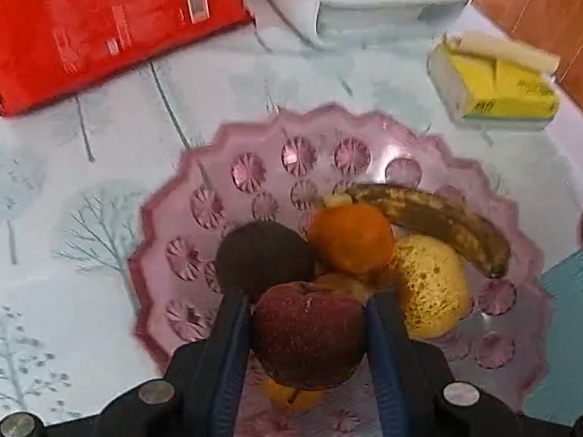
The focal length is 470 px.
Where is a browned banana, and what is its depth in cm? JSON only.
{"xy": [429, 215], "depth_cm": 32.4}
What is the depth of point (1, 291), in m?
0.29
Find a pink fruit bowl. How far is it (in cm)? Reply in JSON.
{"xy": [198, 206], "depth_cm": 31.0}
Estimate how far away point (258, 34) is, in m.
0.53
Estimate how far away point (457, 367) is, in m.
0.29
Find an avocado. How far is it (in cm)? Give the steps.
Position in the image: (262, 255)
Endpoints: (215, 276), (306, 240)
Size in the image = √((306 − 215)² + (276 − 240)²) = 98 px
True size ≈ 6.2 cm
Depth = focal length × true size / size in the image = 470 × 6.2 / 98 = 29.7 cm
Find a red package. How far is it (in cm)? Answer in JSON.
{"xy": [107, 10], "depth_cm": 38.3}
